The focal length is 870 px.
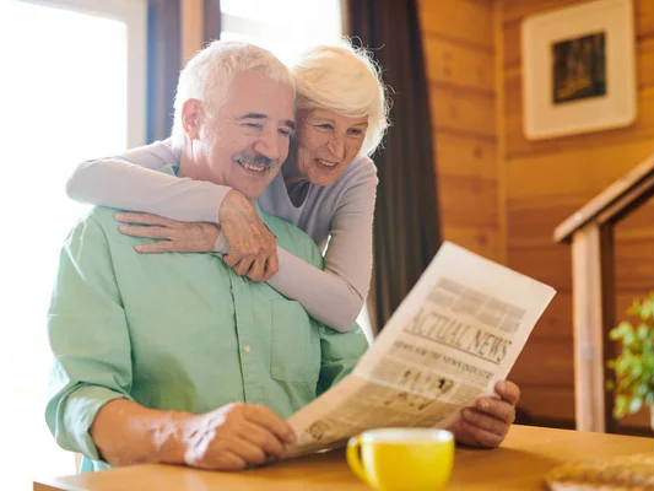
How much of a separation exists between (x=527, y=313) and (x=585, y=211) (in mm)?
1511

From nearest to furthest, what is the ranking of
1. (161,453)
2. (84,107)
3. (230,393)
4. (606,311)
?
1. (161,453)
2. (230,393)
3. (606,311)
4. (84,107)

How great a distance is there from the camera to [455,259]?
0.93 m

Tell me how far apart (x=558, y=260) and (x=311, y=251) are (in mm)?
2783

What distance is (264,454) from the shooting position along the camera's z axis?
1.03m

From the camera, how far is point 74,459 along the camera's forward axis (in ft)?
9.27

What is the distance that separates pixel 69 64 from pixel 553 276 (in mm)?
2433

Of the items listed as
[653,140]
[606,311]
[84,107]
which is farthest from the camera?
[653,140]

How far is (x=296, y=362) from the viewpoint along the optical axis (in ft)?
4.66

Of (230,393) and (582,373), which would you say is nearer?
(230,393)

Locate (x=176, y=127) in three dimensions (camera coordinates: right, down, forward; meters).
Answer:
(-0.27, -0.21, 1.54)

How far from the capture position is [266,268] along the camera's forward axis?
1408 mm

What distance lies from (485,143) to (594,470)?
3578mm

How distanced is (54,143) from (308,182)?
153 centimetres

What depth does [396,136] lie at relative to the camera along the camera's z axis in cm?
369

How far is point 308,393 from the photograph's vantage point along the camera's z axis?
56.9 inches

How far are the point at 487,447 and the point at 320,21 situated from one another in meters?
2.82

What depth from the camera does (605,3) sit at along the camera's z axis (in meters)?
3.94

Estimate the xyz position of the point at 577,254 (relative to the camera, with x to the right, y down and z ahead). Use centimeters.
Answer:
(74, 3, 257)

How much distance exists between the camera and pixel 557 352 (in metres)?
4.12

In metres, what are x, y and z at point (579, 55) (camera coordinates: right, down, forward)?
(1.18, -0.89, 4.06)

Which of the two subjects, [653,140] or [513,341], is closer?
[513,341]

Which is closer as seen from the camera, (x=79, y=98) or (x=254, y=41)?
(x=79, y=98)
